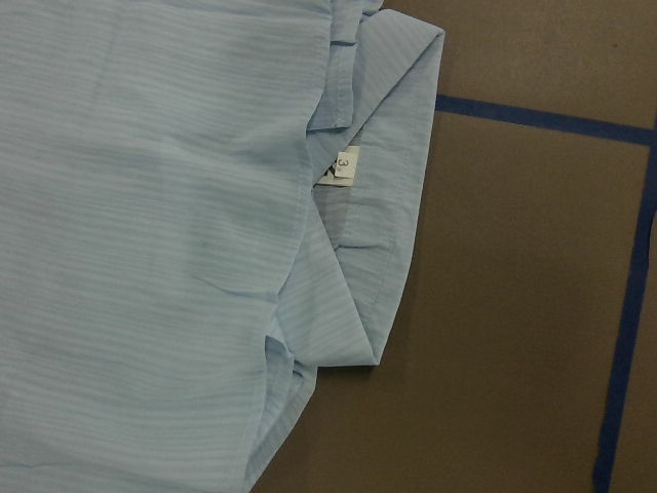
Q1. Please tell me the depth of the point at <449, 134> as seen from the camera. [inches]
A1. Looks like 11.1 inches.

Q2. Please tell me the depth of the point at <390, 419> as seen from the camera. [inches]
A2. I'd estimate 10.6 inches.

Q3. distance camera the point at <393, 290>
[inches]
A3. Roughly 10.7 inches from the viewpoint.

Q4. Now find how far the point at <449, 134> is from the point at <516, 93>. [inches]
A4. Somewhere around 1.8 inches.

